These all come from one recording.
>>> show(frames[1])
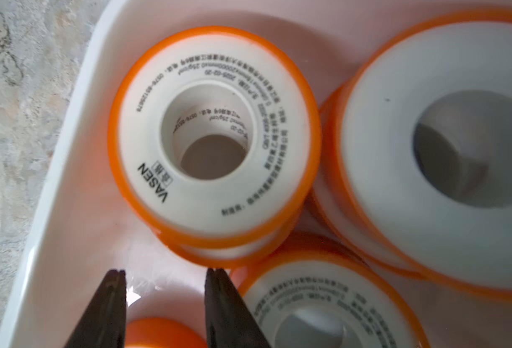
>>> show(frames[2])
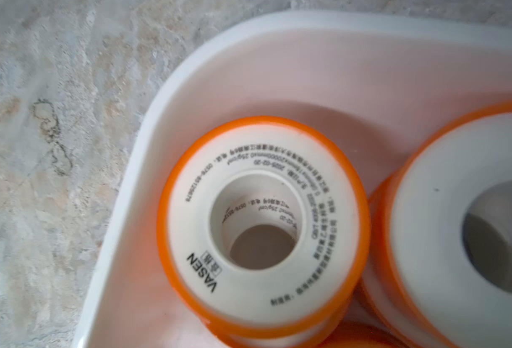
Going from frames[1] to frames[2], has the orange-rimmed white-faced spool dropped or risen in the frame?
Dropped

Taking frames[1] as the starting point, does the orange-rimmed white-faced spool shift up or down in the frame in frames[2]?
Down

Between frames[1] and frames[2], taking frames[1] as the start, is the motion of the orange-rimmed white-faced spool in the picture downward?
Yes

